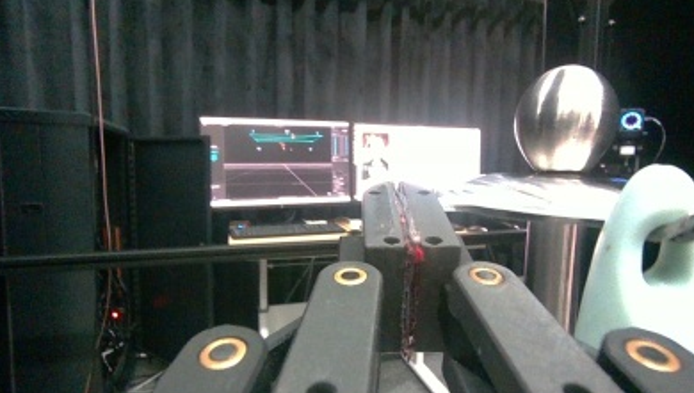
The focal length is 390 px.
Question: How far away from the viewer does the spot at (187,281) sit? [metres]
Answer: The camera's distance to the spot at (187,281) comes out to 1.63 meters.

Question: Please report the distance between the lens and the spot at (57,306). [metres]
Answer: The camera sees the spot at (57,306) at a depth of 1.18 meters.

Question: Between the spot at (483,109) and the spot at (283,54), which is at greater depth?
Answer: Comparing the spot at (483,109) with the spot at (283,54), the object at greater depth is the spot at (483,109).

Question: Need depth of the spot at (269,180) from the camera. [metres]
Answer: The spot at (269,180) appears at a camera distance of 1.56 meters.

